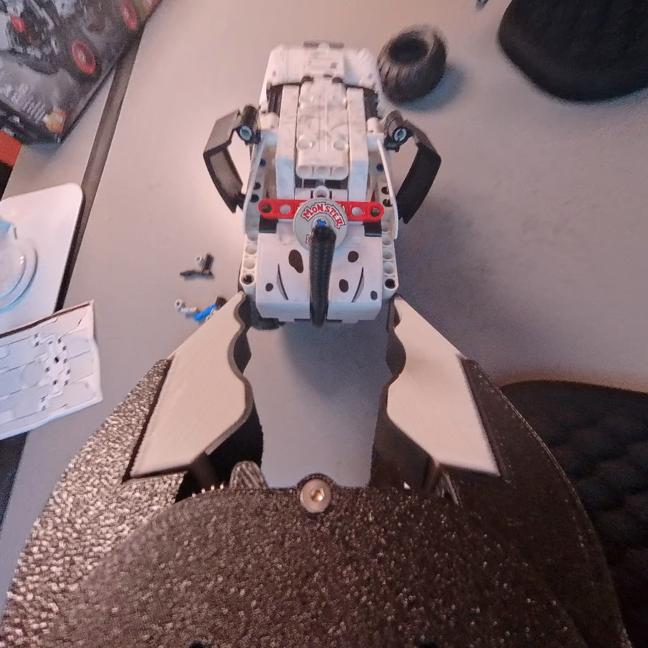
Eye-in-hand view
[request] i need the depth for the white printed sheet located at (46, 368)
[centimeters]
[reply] The depth is 26.7 cm.
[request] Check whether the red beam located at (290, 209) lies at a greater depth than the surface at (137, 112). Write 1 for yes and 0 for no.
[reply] 0
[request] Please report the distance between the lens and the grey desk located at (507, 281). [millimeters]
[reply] That's 181 mm.
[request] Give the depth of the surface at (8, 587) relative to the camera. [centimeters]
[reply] 22.8 cm from the camera.
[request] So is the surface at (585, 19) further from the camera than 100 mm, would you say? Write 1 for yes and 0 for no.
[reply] 1
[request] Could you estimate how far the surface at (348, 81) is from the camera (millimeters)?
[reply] About 153 mm.
